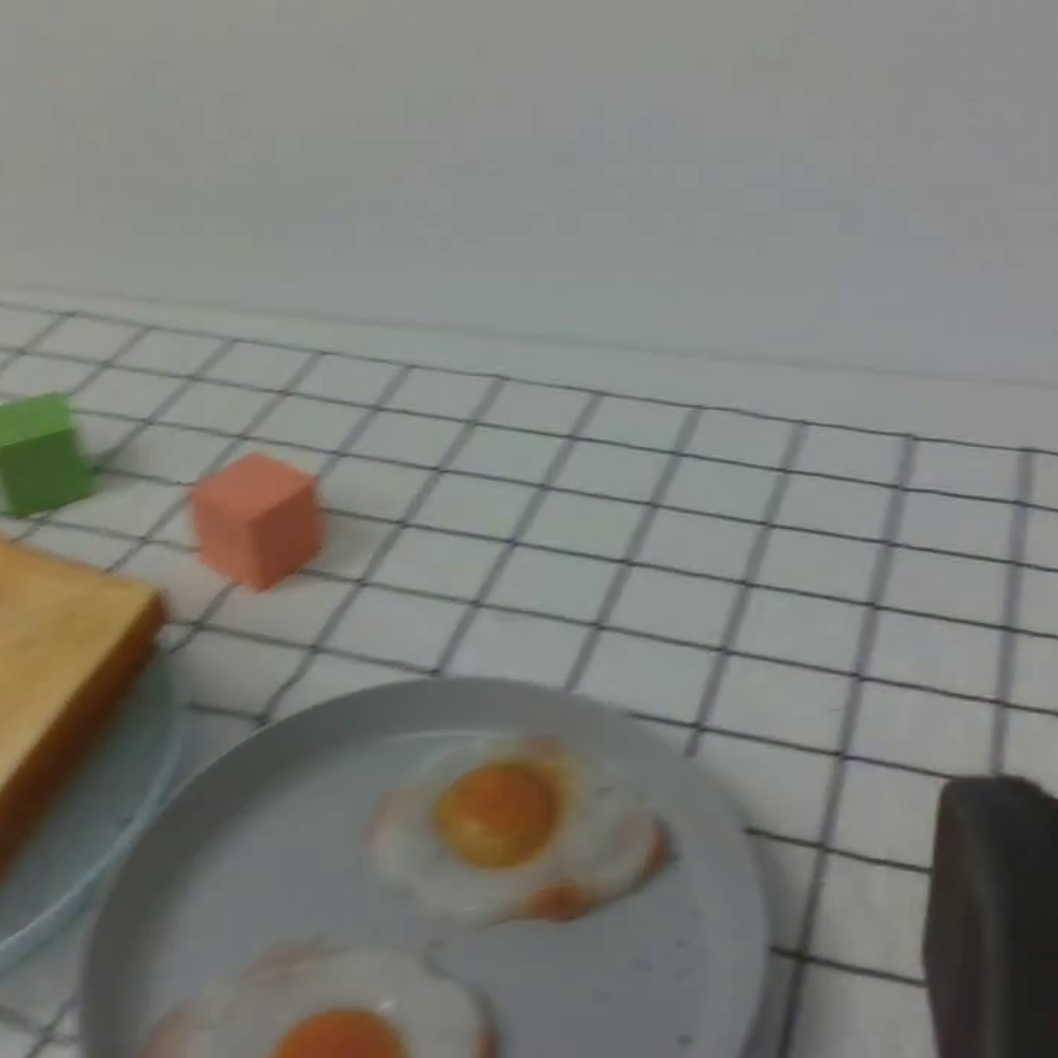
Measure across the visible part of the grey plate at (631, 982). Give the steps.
Physical size ≈ 18.3 cm
Opposite edges: (122, 868), (757, 868)
Size in the image = 757 - 122 = 635 px
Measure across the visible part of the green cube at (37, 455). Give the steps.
Physical size ≈ 4.7 cm
Opposite edges: (19, 399), (55, 507)
Size in the image = sqrt((55 - 19)^2 + (507 - 399)^2) = 114 px
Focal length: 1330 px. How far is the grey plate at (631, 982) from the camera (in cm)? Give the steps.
Depth = focal length * physical size / size in the image = 1330 * 18.3 / 635 = 38.3 cm
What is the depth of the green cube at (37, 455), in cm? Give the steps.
Depth = focal length * physical size / size in the image = 1330 * 4.7 / 114 = 54.8 cm
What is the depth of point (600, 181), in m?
0.603
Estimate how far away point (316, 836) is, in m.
0.412
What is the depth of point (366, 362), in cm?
65.9
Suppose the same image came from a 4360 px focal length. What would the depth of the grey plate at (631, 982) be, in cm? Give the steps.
Depth = focal length * physical size / size in the image = 4360 * 18.3 / 635 = 125.7 cm
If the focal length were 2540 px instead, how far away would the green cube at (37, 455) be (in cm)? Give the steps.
Depth = focal length * physical size / size in the image = 2540 * 4.7 / 114 = 104.7 cm
